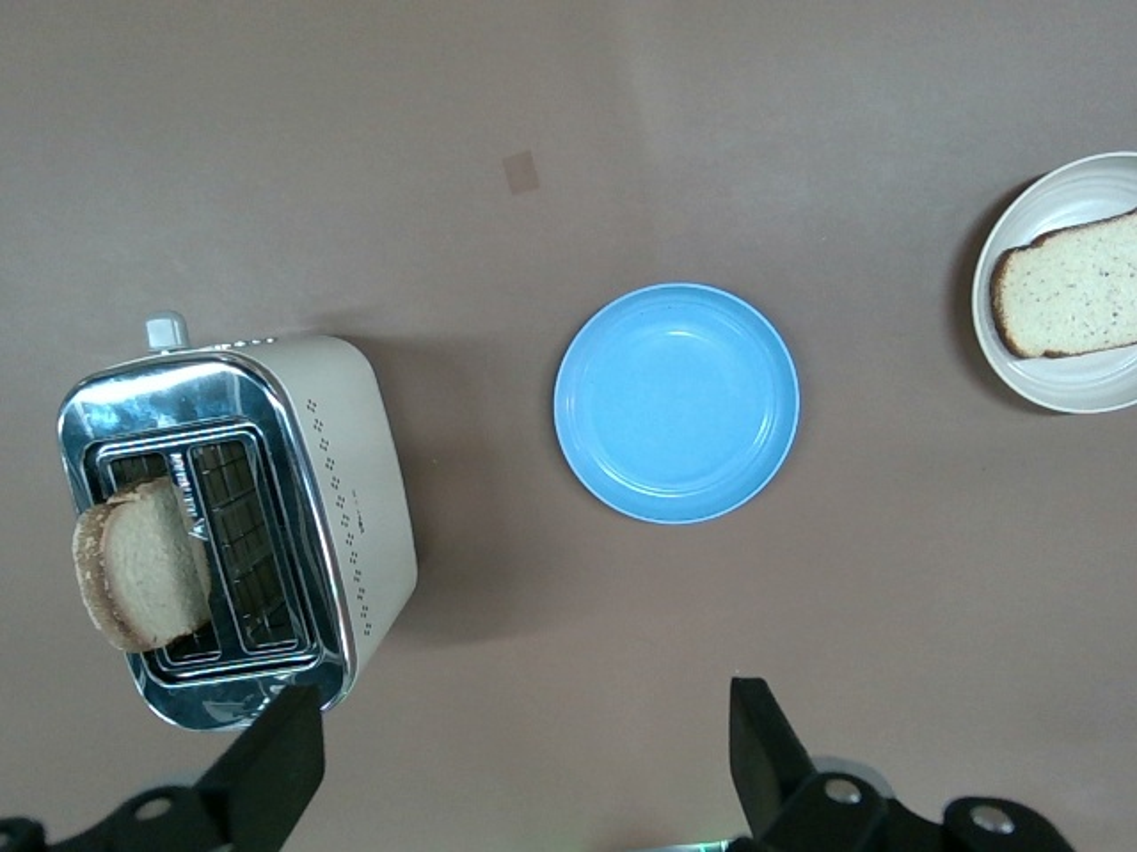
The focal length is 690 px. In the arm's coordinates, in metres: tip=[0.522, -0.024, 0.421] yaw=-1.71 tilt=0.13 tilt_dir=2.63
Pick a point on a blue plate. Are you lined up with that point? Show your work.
Blue plate: at (677, 403)
Going straight down, the gripper lands at: (586, 401)
Offset right in the image ≈ 0.076 m
Offset up in the image ≈ -0.004 m
Image right, in the arm's axes = (cos(yaw), sin(yaw)) = (cos(-1.71), sin(-1.71)) = (-0.139, -0.990)
Image up, in the arm's axes = (-sin(yaw), cos(yaw)) = (0.990, -0.139)
Move = offset right × image right + offset up × image up = 0.076 × (-0.139, -0.990) + (-0.004) × (0.990, -0.139) = (-0.015, -0.075) m
Target = tip + move = (0.522, -0.024) + (-0.015, -0.075) = (0.507, -0.099) m
Distance to move = √((-0.015)² + (-0.075)²) = 0.076 m
Lined up (within 0.02 m)? 0.076 ≥ 0.02, so no
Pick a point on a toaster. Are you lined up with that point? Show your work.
Toaster: at (267, 430)
Going straight down, the gripper lands at: (586, 401)
Offset right in the image ≈ -0.186 m
Offset up in the image ≈ 0.013 m (measured parallel to the ground, though from here the point appears below the landing spot)
Image right, in the arm's axes = (cos(yaw), sin(yaw)) = (cos(-1.71), sin(-1.71)) = (-0.139, -0.990)
Image up, in the arm's axes = (-sin(yaw), cos(yaw)) = (0.990, -0.139)
Move = offset right × image right + offset up × image up = -0.186 × (-0.139, -0.990) + 0.013 × (0.990, -0.139) = (0.039, 0.182) m
Target = tip + move = (0.522, -0.024) + (0.039, 0.182) = (0.561, 0.158) m
Distance to move = √(0.039² + 0.182²) = 0.186 m
Lined up (within 0.02 m)? 0.186 ≥ 0.02, so no
